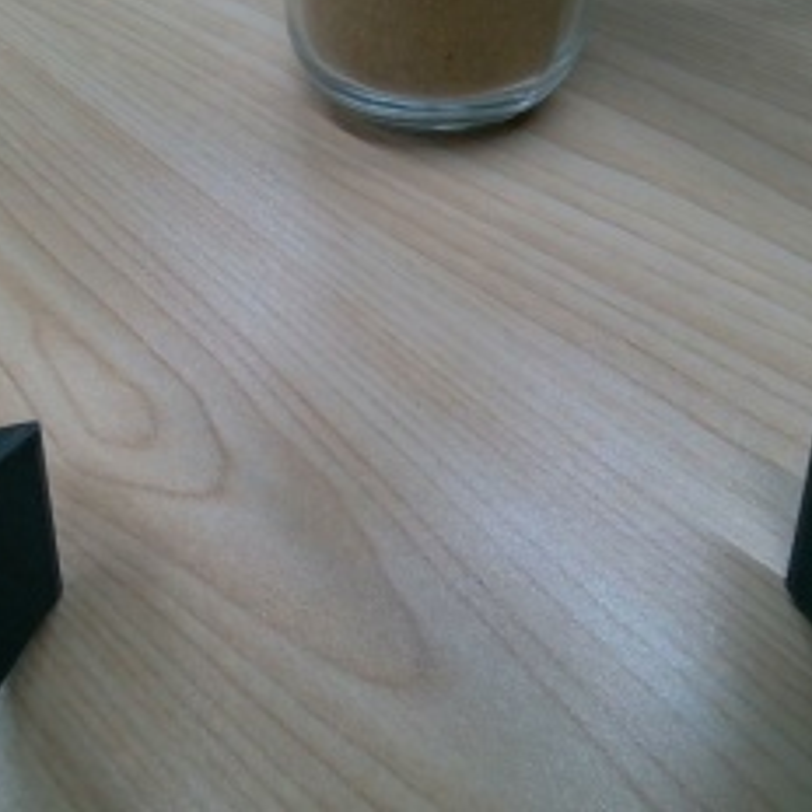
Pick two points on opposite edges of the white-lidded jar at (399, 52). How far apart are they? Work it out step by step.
Actual size: about 5.9 cm
Edges: (295, 52), (579, 52)
Size in pixels = 579 - 295 = 284 px
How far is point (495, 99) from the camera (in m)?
0.155
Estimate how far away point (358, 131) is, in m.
0.167
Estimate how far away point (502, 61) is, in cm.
14.8
